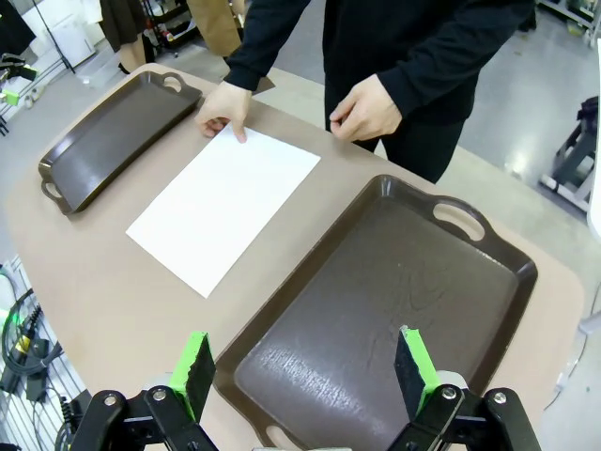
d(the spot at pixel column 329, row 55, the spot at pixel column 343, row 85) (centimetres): 7.0
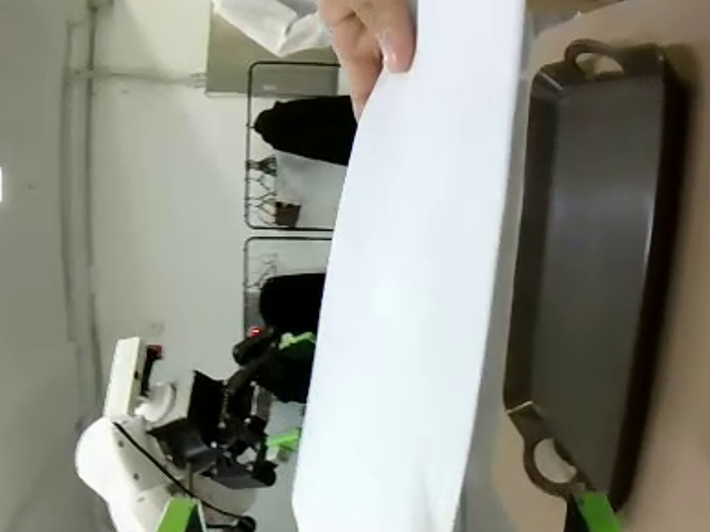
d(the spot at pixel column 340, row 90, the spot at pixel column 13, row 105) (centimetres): 195.0
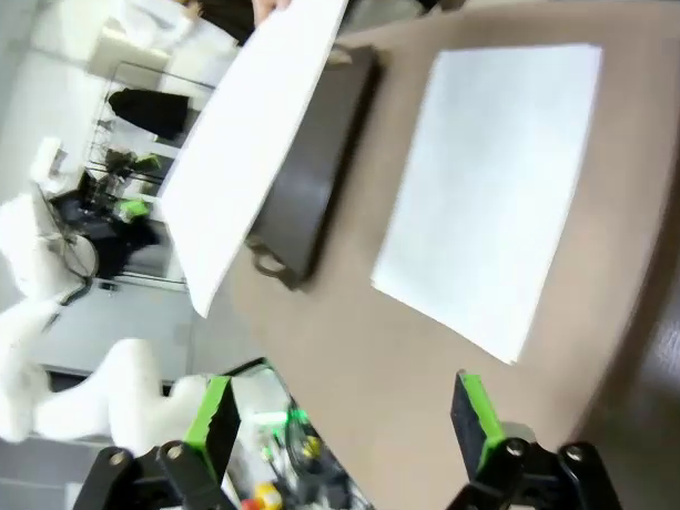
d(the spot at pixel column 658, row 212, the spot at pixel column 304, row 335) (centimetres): 48.9
